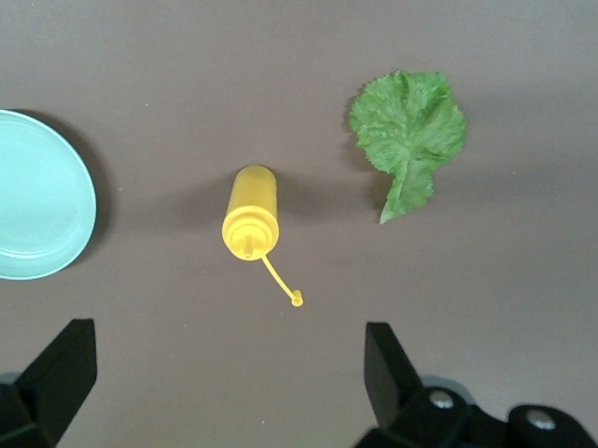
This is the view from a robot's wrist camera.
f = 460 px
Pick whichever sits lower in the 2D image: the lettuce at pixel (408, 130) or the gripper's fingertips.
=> The gripper's fingertips are lower in the 2D image.
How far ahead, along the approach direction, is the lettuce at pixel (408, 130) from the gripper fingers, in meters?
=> Around 0.327 meters forward.
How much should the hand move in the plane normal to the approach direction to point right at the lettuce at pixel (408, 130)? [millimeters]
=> Go 165 millimeters to the right and 59 millimeters up.
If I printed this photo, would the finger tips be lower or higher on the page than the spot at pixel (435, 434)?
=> The finger tips are higher in the photo.
